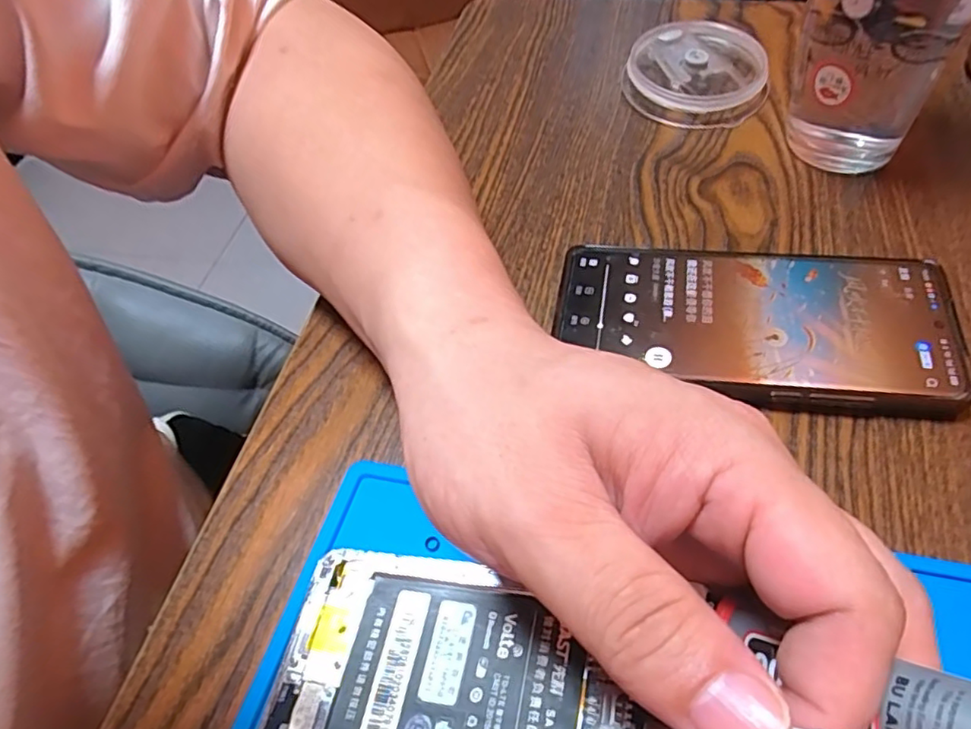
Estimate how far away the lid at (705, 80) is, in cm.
34.8
